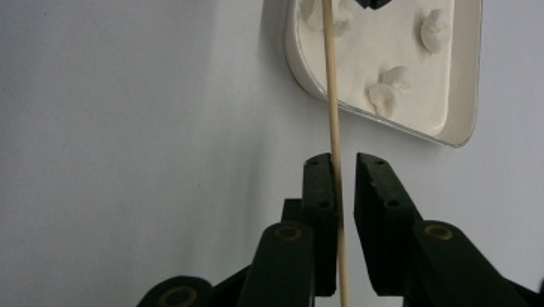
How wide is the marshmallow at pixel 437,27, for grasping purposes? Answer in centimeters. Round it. 2
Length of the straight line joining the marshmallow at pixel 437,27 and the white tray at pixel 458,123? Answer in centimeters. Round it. 6
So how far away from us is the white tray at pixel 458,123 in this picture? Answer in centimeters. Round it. 22
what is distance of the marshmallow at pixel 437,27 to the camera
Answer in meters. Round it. 0.19
